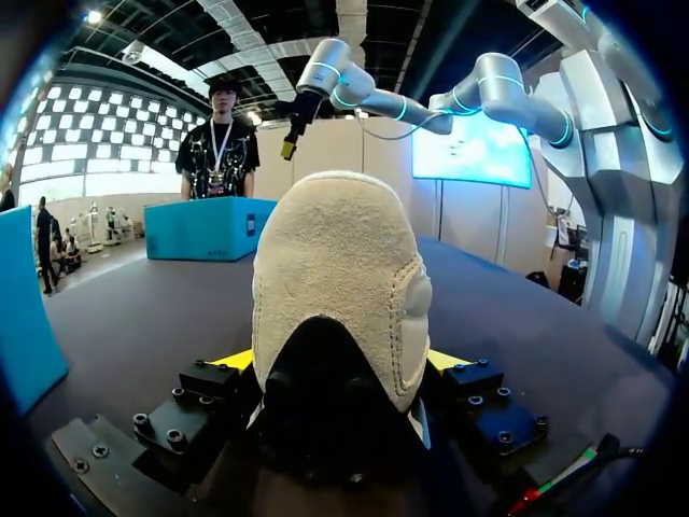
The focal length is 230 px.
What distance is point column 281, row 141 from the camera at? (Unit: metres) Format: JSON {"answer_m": 2.297}
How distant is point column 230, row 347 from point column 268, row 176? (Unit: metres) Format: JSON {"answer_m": 2.635}
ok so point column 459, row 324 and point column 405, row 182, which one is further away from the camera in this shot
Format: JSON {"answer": "point column 405, row 182"}
